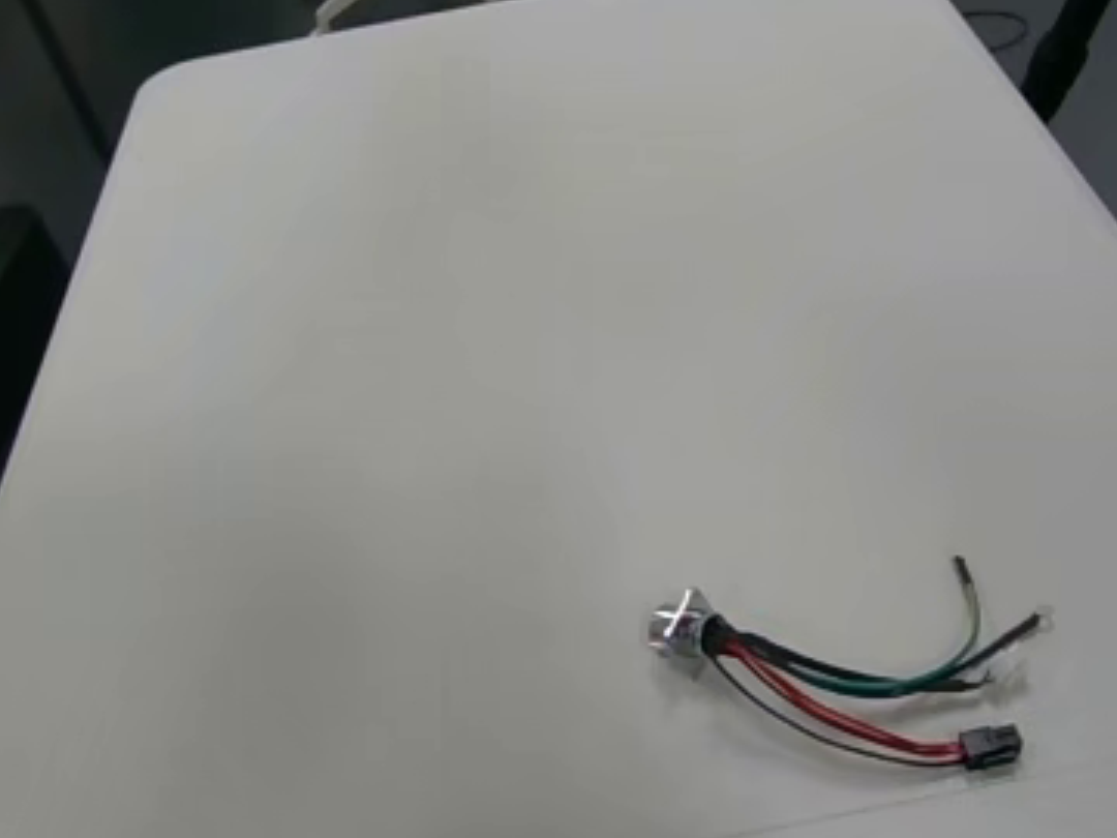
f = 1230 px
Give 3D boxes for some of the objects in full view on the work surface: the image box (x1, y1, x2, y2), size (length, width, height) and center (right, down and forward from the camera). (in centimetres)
1. wire harness with connector: [648, 556, 1052, 773], [18.0, 8.1, 2.2], [12.6, 11.6, 53.7] cm

